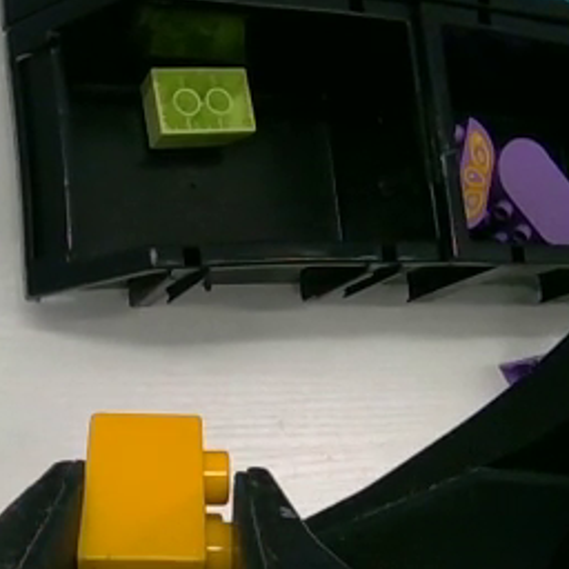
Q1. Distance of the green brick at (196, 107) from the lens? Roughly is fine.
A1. 40 centimeters

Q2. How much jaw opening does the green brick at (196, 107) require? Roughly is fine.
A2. 4 centimeters

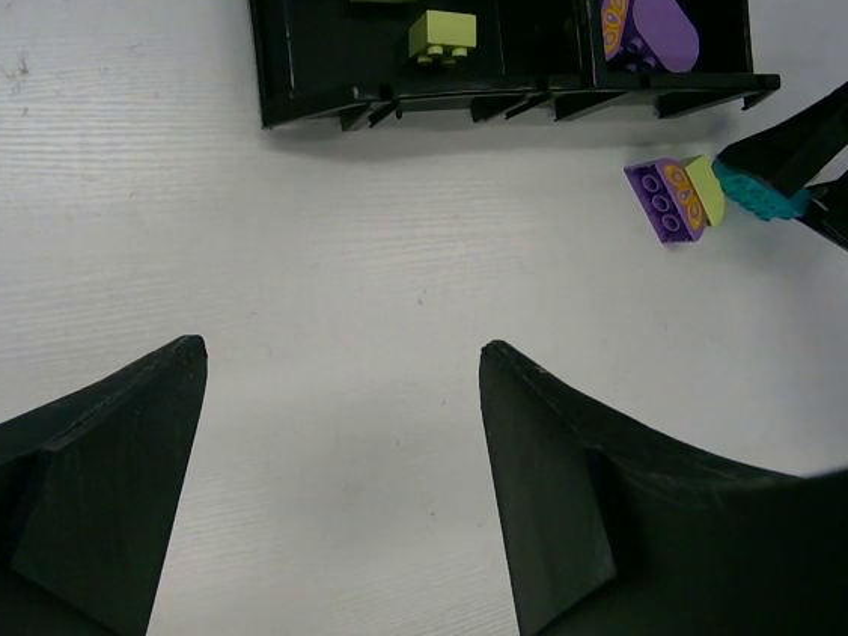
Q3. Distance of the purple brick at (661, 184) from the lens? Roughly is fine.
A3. 40 centimeters

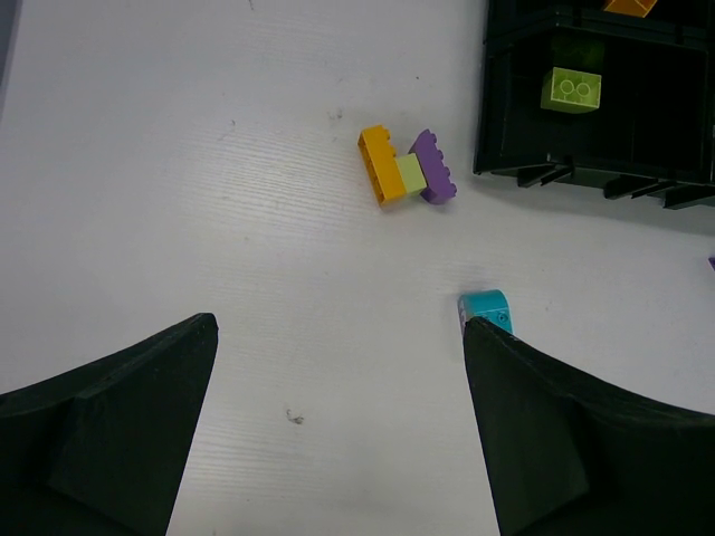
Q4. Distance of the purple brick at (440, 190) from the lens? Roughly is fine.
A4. 37 centimeters

